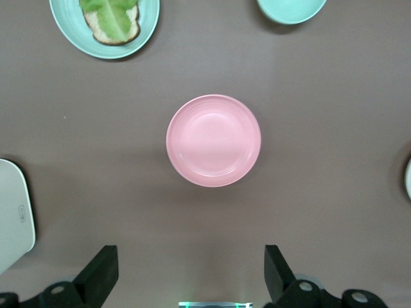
Operator: Is the spot at pixel [231, 128] less than 300 millimetres out from the lens? Return a boolean.
Robot: False
Operator: Can you tell how far the spot at pixel [292, 190] is from the camera? Use a full sentence.
Robot: The spot at pixel [292, 190] lies at roughly 579 millimetres from the camera.
Operator: Estimate the camera's range to the spot at pixel [237, 76]. Use a full sentence.
Robot: The image puts the spot at pixel [237, 76] at a depth of 514 millimetres.
Operator: Does the spot at pixel [391, 146] fall at a range of less than 1000 millimetres from the camera? Return a boolean.
Robot: True
Operator: From where this photo was taken, how far away is the pink plate at [213, 141]? Use a full sentence.
Robot: The scene depth at the pink plate at [213, 141] is 543 millimetres.
Operator: Camera-to-spot at pixel [88, 136] range? Use a full sentence.
Robot: The depth of the spot at pixel [88, 136] is 533 millimetres.
Operator: Please tell me the depth of the spot at pixel [71, 228] as seen from the camera. Use a full sentence.
Robot: From the lens, the spot at pixel [71, 228] is about 584 millimetres away.
